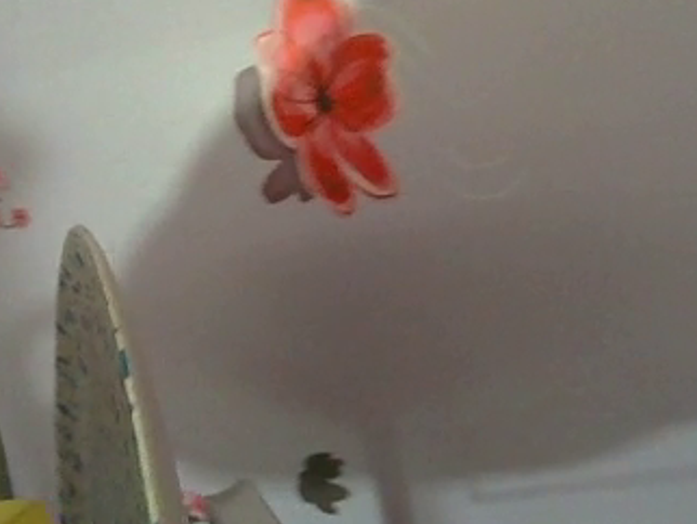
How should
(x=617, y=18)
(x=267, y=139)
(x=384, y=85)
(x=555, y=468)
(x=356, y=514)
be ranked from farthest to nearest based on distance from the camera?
(x=356, y=514) → (x=555, y=468) → (x=267, y=139) → (x=384, y=85) → (x=617, y=18)

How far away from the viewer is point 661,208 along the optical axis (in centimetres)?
39.6

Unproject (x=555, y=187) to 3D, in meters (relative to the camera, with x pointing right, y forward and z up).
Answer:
(0.101, 0.405, 0.037)

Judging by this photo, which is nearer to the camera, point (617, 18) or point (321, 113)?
point (617, 18)

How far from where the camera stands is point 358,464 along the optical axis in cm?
49.7

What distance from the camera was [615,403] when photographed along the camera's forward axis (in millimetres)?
441

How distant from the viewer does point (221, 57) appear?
0.424 meters

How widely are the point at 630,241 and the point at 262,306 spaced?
20.0 centimetres

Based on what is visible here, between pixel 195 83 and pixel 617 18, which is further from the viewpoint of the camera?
pixel 195 83

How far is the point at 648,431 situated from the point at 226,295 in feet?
0.785

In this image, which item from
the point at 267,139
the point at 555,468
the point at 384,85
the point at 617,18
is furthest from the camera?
the point at 555,468

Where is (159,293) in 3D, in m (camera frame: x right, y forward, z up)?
(-0.107, 0.487, -0.017)

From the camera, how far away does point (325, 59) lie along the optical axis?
41.1cm

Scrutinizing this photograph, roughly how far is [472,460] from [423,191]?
6.24 inches

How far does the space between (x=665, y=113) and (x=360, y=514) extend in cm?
28.9

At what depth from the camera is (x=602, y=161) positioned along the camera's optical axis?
1.295 ft

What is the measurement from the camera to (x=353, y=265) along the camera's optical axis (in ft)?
1.475

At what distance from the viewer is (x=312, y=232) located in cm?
44.8

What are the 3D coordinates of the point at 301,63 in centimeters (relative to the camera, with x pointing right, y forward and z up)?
(-2.3, 41.4, 9.8)

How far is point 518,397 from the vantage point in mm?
454

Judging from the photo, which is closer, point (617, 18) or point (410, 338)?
point (617, 18)

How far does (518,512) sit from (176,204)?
0.257 m

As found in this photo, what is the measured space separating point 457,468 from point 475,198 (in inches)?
6.34
